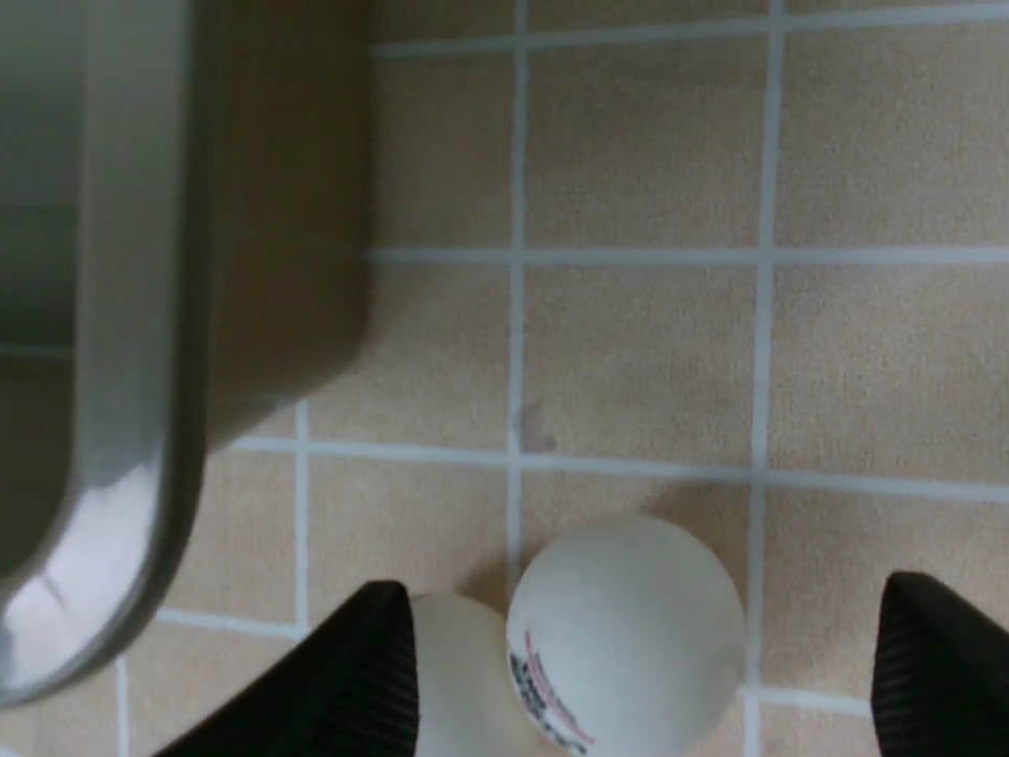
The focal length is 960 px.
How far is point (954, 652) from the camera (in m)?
0.093
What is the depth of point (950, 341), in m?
0.164
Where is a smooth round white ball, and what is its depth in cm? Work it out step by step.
Pixel: (628, 610)
Edge pixels: (508, 638), (745, 638)
Size in pixels = 745 - 508 = 237 px
True size ~ 3.8 cm
Depth = focal length * true size / size in pixels = 960 * 3.8 / 237 = 15.4 cm
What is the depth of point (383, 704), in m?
0.104
